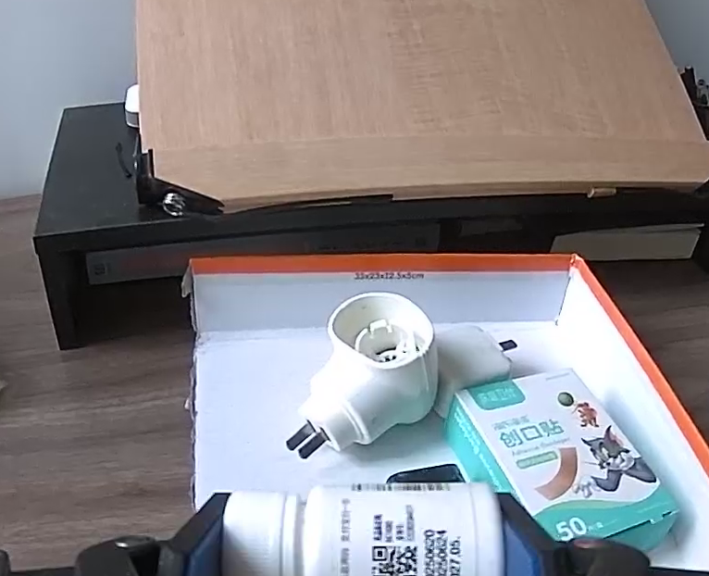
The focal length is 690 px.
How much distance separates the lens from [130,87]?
0.515m

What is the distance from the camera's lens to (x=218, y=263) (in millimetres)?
372

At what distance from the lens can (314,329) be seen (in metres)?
0.402

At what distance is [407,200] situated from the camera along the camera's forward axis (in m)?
0.379

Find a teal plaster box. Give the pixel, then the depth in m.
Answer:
(561, 462), 0.290 m

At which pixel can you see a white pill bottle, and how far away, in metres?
[366, 563], 0.119 metres

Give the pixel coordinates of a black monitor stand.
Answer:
[394, 238]

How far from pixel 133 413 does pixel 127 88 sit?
292 millimetres

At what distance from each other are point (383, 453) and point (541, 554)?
0.743 ft

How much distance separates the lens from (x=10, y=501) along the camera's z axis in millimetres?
287

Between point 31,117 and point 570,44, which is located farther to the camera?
point 31,117

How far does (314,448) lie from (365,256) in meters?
0.119

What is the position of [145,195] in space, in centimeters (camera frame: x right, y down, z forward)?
(-10.9, -4.9, 34.8)

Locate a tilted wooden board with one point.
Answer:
(403, 45)

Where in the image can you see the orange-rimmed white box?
(663, 369)

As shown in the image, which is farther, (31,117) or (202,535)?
(31,117)

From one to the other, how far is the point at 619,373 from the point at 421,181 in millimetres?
150

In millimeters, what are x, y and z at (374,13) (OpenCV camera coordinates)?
(13, -181, 428)

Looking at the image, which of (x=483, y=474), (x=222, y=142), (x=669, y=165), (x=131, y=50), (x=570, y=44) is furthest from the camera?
(x=131, y=50)

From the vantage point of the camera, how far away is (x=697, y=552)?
27.6 cm

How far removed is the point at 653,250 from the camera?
0.504m

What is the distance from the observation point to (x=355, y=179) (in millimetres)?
363
